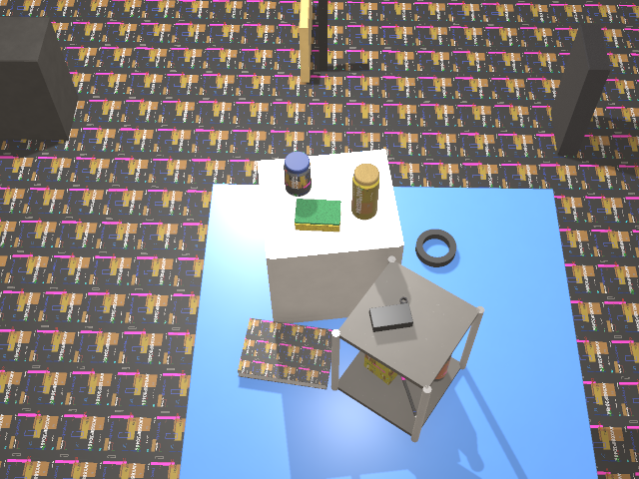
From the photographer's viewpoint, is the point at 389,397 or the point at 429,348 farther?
the point at 389,397

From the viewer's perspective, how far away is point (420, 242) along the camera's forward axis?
2.37m

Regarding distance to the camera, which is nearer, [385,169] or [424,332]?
[424,332]

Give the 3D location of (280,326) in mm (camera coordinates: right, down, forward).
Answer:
(-103, 229, 2222)

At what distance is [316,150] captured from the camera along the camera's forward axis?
3477 millimetres

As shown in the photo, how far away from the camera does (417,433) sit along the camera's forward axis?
6.650 ft

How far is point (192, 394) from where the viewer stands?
7.053ft

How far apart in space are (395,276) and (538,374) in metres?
0.50

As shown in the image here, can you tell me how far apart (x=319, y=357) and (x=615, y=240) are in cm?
157.2

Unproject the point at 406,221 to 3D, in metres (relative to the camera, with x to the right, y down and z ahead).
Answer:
(0.251, -0.053, 2.434)

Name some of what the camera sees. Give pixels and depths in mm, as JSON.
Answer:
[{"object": "jar", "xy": [365, 191], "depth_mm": 1930}]

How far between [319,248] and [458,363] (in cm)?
50.0

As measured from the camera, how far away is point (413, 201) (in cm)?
247.2

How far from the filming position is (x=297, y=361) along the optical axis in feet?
7.11

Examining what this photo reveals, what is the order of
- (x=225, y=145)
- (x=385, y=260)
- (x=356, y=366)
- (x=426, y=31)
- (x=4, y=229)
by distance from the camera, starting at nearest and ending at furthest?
(x=385, y=260) < (x=356, y=366) < (x=4, y=229) < (x=225, y=145) < (x=426, y=31)

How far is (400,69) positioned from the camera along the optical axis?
3.72 metres

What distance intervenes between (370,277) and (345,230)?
157 millimetres

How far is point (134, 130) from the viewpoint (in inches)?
139.42
